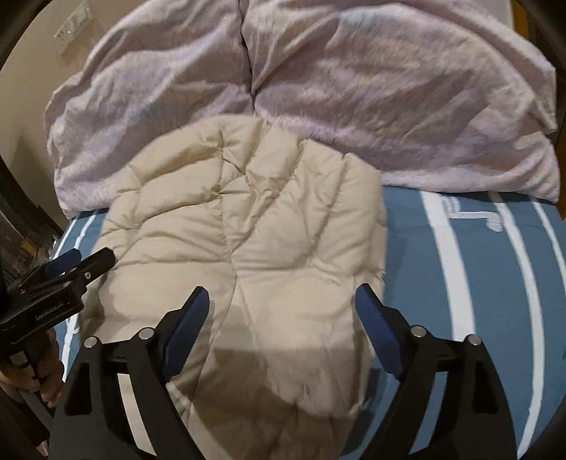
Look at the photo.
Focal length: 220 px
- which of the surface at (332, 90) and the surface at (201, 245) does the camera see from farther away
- the surface at (332, 90)
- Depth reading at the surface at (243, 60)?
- 233 mm
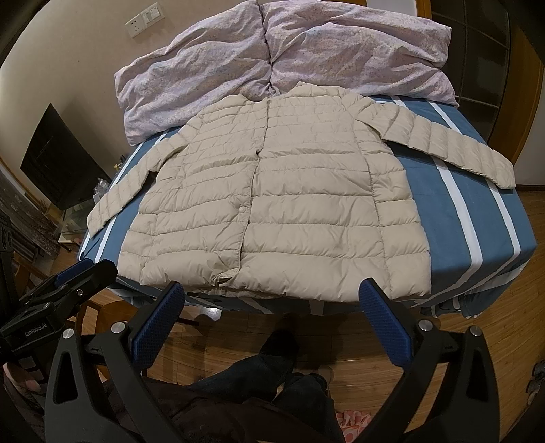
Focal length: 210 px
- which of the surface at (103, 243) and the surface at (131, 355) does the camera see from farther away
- the surface at (103, 243)
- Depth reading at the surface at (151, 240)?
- 357 mm
